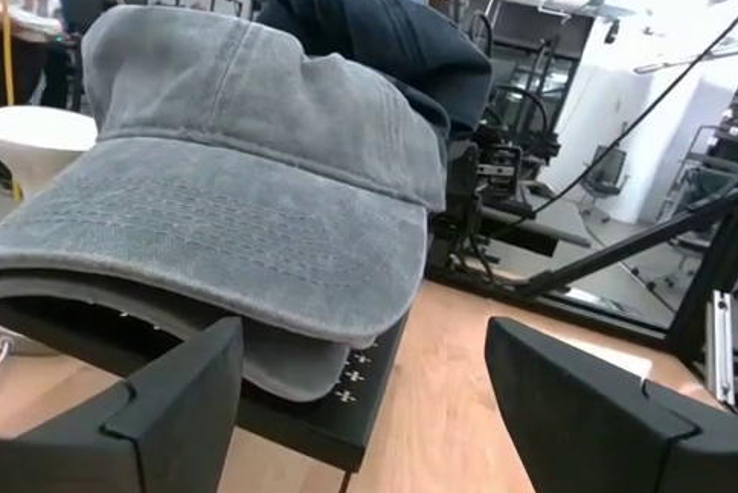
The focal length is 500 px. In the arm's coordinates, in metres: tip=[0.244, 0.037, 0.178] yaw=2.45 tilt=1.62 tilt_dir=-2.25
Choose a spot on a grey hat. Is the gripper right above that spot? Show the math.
Grey hat: at (246, 199)
Spot straight below the gripper: below the picture
Gap right in the picture ≈ -0.035 m
Gap up in the picture ≈ 0.049 m
Picture right, in the arm's axes = (cos(yaw), sin(yaw)) = (cos(2.45), sin(2.45)) = (-0.770, 0.638)
Picture up, in the arm's axes = (-sin(yaw), cos(yaw)) = (-0.638, -0.770)
Move = gap right × picture right + gap up × picture up = -0.035 × (-0.770, 0.638) + 0.049 × (-0.638, -0.770) = (-0.004, -0.060) m
Target = tip + move = (0.244, 0.037) + (-0.004, -0.060) = (0.240, -0.023) m
Length of the move = √((-0.004)² + (-0.060)²) = 0.060 m
Lined up (within 0.02 m)? 0.060 ≥ 0.02, so no
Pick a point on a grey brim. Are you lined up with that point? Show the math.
Grey brim: at (209, 222)
Spot straight below the gripper: below the picture
Gap right in the picture ≈ -0.042 m
Gap up in the picture ≈ 0.034 m
Picture right, in the arm's axes = (cos(yaw), sin(yaw)) = (cos(2.45), sin(2.45)) = (-0.770, 0.638)
Picture up, in the arm's axes = (-sin(yaw), cos(yaw)) = (-0.638, -0.770)
Move = gap right × picture right + gap up × picture up = -0.042 × (-0.770, 0.638) + 0.034 × (-0.638, -0.770) = (0.011, -0.053) m
Target = tip + move = (0.244, 0.037) + (0.011, -0.053) = (0.255, -0.016) m
Length of the move = √(0.011² + (-0.053)²) = 0.054 m
Lined up (within 0.02 m)? 0.054 ≥ 0.02, so no
